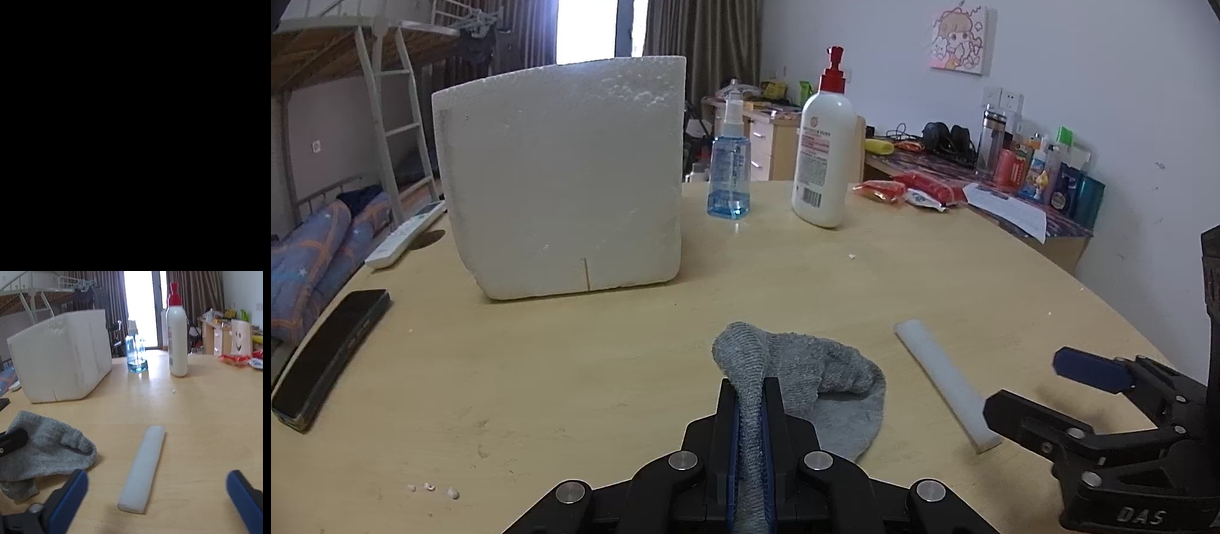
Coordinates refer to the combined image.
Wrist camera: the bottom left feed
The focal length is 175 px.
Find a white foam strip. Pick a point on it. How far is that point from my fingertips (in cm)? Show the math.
Where the fingertips would meet: pixel (158, 470), depth ≈ 12.9 cm
White foam strip: pixel (144, 467), depth ≈ 16.2 cm
Forward = object depth - fingertip depth = 16.2 - 12.9 = 3.3 cm
Right of the fingertips ≈ -1.3 cm
Down from the fingertips ≈ 0.7 cm
Straight-line distance = √(forward² + right² + down²) = √(3.3² + (-1.3)² + 0.7²) = 3.6 cm
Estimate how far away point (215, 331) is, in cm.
155.9
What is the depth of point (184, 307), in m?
2.83
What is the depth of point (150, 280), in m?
2.71
